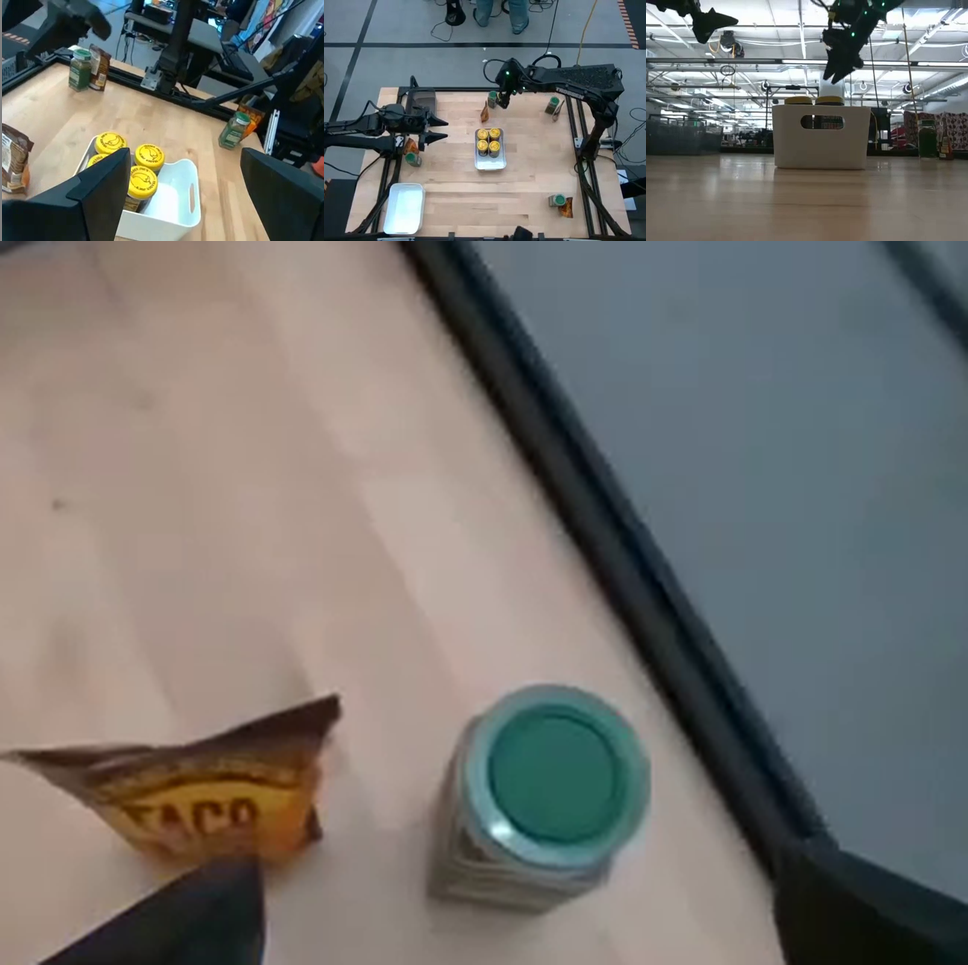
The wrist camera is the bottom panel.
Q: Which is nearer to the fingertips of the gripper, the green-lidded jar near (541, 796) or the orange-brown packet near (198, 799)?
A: The green-lidded jar.
